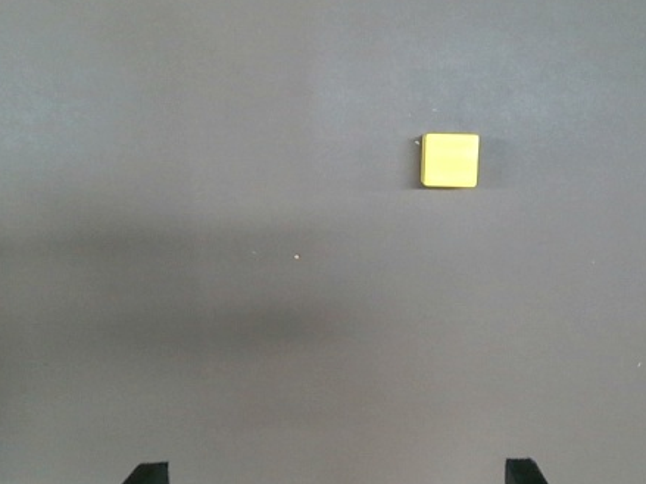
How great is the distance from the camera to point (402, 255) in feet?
1.967

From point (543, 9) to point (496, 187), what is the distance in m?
0.178

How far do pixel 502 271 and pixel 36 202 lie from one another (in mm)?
500

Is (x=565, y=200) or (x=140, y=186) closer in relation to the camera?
(x=565, y=200)

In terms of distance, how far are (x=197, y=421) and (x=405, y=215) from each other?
331 millimetres

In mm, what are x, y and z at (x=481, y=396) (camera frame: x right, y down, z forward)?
(177, 172, 615)

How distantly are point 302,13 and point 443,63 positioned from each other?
0.484 feet

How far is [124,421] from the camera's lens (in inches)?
26.14

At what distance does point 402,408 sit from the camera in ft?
2.057

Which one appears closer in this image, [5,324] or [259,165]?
[259,165]

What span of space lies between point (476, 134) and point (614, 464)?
41.0cm

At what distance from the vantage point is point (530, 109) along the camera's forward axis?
0.562 meters

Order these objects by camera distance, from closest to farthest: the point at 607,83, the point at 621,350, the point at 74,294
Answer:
the point at 607,83 < the point at 621,350 < the point at 74,294

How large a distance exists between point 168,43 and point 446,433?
508mm

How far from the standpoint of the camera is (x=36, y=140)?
62.0 cm

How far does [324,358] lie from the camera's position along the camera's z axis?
0.627 metres

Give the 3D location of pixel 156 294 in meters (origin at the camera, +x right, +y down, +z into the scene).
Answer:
(-0.179, 0.058, 0.635)

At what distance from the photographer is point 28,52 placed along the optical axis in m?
0.605

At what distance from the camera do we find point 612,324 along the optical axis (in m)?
0.587

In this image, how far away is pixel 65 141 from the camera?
0.617 metres

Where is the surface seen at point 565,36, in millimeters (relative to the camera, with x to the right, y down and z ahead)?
(239, -203, 547)

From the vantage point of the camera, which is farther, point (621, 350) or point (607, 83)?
point (621, 350)

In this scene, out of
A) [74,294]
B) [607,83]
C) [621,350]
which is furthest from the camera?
[74,294]
